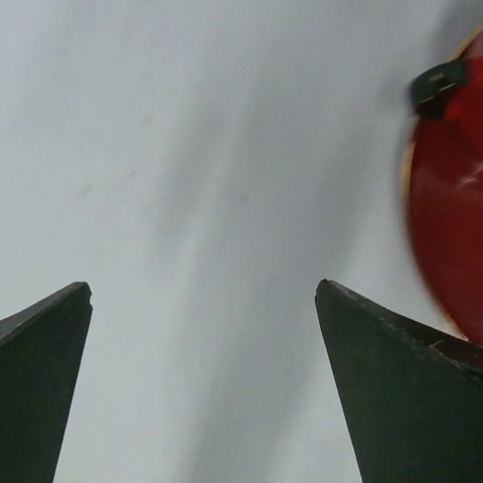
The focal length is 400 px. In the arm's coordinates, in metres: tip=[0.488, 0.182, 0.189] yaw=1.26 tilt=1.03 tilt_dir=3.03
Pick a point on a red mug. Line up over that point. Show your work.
Red mug: pixel (473, 91)
Going straight down, the gripper lands at: (272, 287)
Error right in the picture ≈ 0.124 m
Error up in the picture ≈ 0.106 m
Picture right, in the arm's axes = (cos(yaw), sin(yaw)) = (cos(1.26), sin(1.26)) = (0.306, 0.952)
Picture up, in the arm's axes = (-sin(yaw), cos(yaw)) = (-0.952, 0.306)
Move = error right · picture right + error up · picture up = 0.124 · (0.306, 0.952) + 0.106 · (-0.952, 0.306) = (-0.063, 0.150) m
Target = tip + move = (0.488, 0.182) + (-0.063, 0.150) = (0.425, 0.332) m
Length of the move = √((-0.063)² + 0.150²) = 0.163 m
Already lined up (within 0.02 m)? 0.163 ≥ 0.02, so no
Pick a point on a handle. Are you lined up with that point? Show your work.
Handle: pixel (433, 90)
Going straight down, the gripper lands at: (272, 287)
Error right in the picture ≈ 0.104 m
Error up in the picture ≈ 0.110 m
Picture right, in the arm's axes = (cos(yaw), sin(yaw)) = (cos(1.26), sin(1.26)) = (0.306, 0.952)
Picture up, in the arm's axes = (-sin(yaw), cos(yaw)) = (-0.952, 0.306)
Move = error right · picture right + error up · picture up = 0.104 · (0.306, 0.952) + 0.110 · (-0.952, 0.306) = (-0.073, 0.133) m
Target = tip + move = (0.488, 0.182) + (-0.073, 0.133) = (0.415, 0.315) m
Length of the move = √((-0.073)² + 0.133²) = 0.152 m
Lined up (within 0.02 m)? 0.152 ≥ 0.02, so no
